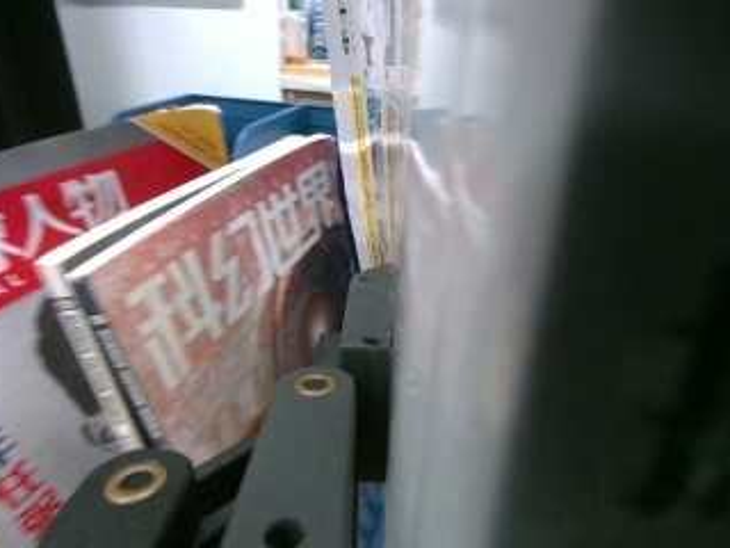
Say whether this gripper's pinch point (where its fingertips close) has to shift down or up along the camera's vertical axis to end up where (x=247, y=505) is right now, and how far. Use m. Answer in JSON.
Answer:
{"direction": "down", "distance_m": 0.021}

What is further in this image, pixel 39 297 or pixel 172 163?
pixel 172 163

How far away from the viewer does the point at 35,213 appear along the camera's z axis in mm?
253

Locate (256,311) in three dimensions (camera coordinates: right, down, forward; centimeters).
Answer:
(-5.0, 1.8, 23.6)

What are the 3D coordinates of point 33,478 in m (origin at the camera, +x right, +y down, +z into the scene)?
(-0.154, 0.095, 0.239)

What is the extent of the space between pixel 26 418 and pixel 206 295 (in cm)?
11.8

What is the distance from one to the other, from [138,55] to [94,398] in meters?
1.576

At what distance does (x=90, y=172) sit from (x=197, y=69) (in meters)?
1.417

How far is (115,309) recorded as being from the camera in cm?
16.3

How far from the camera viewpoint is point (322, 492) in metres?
0.062

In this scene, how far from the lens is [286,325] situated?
0.260 meters

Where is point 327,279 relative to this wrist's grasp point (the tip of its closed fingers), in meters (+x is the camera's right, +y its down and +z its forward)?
(-0.038, -0.003, 0.194)

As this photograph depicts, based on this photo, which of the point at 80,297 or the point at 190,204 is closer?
the point at 80,297

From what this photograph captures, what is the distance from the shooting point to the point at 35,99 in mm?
1443

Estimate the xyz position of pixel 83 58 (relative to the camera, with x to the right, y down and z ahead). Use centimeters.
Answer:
(-88.0, -67.7, 159.7)

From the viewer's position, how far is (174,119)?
0.294 meters

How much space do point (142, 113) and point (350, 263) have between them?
0.155 meters

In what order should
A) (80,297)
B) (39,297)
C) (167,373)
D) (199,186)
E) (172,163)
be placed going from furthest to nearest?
(172,163) > (39,297) > (199,186) > (167,373) > (80,297)

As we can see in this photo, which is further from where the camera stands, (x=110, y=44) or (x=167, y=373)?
(x=110, y=44)

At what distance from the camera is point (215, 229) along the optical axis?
209 mm

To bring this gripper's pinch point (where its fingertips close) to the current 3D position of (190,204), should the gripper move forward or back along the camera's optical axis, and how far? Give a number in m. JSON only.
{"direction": "forward", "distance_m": 0.089}

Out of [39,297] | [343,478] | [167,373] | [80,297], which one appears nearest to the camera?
[343,478]

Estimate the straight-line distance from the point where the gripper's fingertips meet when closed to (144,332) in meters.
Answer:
0.110

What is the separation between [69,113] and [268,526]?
1.686m

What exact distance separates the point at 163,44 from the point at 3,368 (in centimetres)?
153.9

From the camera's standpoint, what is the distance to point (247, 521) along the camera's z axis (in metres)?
0.058

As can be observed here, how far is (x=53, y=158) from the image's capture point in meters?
0.255
